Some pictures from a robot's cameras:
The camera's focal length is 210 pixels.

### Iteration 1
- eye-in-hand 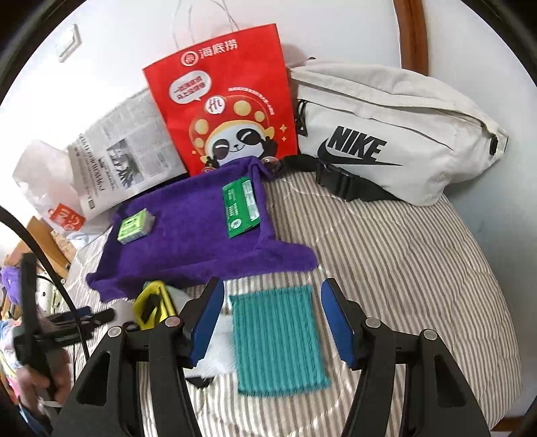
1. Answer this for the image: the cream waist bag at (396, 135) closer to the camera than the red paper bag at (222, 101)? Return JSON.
{"value": true}

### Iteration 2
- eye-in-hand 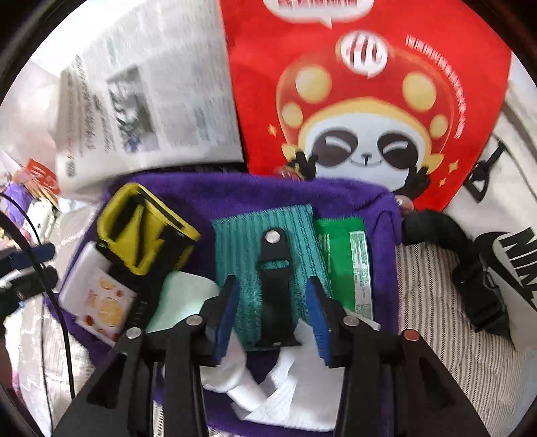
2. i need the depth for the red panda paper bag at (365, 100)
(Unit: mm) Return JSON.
{"value_mm": 118}
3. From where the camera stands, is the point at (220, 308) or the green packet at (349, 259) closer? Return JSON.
{"value": "point at (220, 308)"}
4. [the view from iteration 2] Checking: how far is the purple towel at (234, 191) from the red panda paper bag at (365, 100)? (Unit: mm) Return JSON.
{"value_mm": 146}
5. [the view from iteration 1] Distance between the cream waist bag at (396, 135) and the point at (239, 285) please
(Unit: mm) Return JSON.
{"value_mm": 293}
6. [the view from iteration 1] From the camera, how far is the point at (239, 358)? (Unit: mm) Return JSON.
{"value_mm": 177}
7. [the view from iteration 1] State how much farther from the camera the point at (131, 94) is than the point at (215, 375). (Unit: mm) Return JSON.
{"value_mm": 69}
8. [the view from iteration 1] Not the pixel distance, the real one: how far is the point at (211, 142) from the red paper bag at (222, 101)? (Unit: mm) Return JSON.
{"value_mm": 79}
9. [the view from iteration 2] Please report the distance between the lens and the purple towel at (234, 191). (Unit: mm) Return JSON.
{"value_mm": 202}
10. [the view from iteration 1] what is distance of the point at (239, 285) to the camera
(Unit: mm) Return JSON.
{"value_mm": 253}
